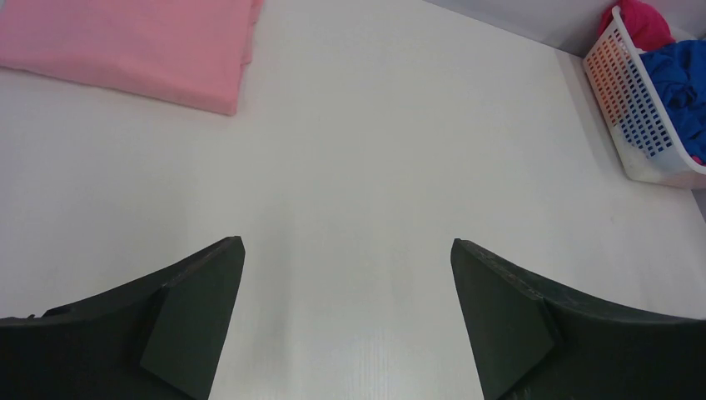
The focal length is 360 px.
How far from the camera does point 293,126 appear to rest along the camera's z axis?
1.379 ft

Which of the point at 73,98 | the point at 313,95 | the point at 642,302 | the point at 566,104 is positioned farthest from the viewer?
the point at 566,104

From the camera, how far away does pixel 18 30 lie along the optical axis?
1.062ft

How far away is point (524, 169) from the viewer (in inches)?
21.14

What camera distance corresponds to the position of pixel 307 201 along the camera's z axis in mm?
390

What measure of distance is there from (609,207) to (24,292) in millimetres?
740

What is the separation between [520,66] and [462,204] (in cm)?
34.4

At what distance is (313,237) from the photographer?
0.376m

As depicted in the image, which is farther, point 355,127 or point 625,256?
point 625,256

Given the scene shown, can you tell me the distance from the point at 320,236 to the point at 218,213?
10.4cm

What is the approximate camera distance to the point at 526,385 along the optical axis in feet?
0.285

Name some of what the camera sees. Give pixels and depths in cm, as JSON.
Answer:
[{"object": "basket", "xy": [632, 108], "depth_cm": 60.9}]

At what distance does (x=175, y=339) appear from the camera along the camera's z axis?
9.2 cm

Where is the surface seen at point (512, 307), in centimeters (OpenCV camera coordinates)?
(4.2, 2.8, 9.4)

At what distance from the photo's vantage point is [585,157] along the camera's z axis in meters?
0.605

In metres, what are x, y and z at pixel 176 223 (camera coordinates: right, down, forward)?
(-0.164, 0.021, 0.333)

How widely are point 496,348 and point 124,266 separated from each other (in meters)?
0.311

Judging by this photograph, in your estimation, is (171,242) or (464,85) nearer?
(171,242)
